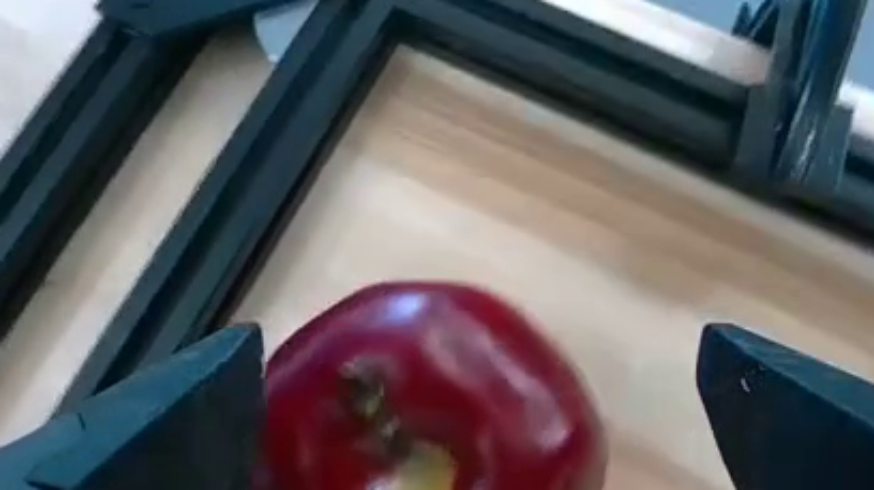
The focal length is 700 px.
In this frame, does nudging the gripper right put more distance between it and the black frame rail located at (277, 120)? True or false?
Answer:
true
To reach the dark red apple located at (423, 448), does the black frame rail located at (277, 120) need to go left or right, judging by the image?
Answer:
right
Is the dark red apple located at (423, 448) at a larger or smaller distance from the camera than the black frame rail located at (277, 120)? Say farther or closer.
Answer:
closer
